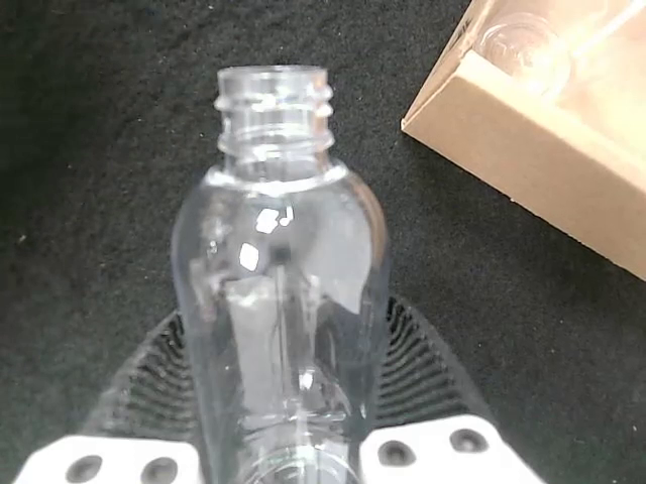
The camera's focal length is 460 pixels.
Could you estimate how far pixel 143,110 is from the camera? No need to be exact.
6 in
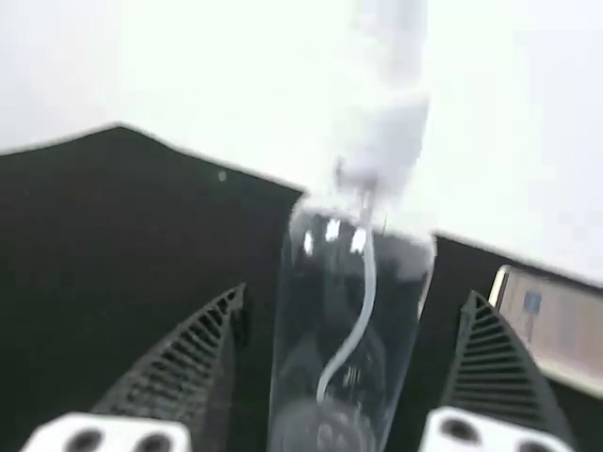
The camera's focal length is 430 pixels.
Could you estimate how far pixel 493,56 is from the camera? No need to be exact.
12 in
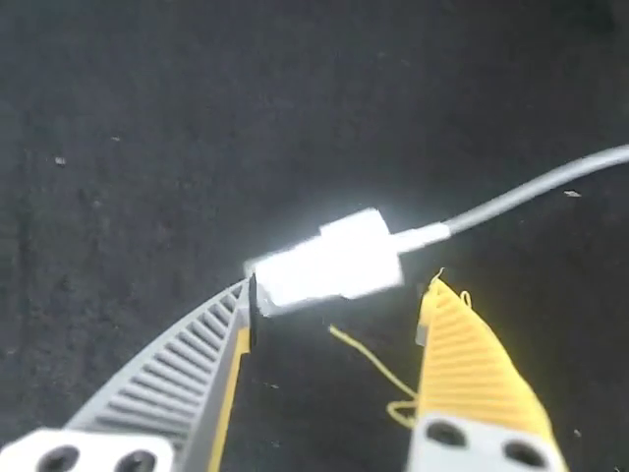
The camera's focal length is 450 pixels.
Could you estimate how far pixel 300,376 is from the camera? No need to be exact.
6 in
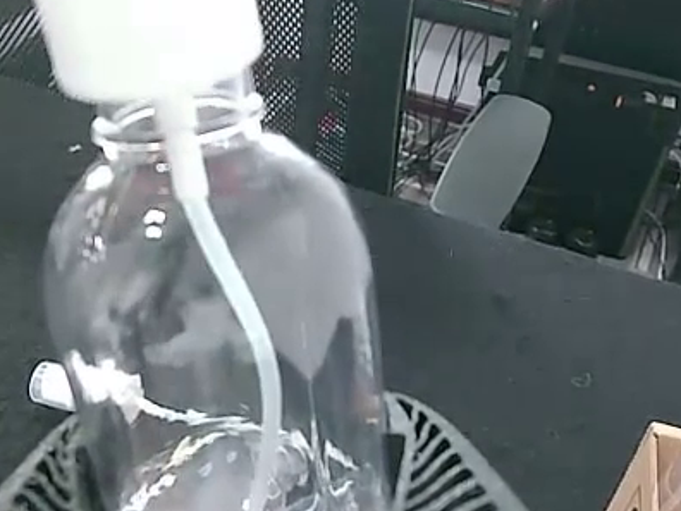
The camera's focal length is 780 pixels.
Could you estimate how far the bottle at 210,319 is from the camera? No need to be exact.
5 in
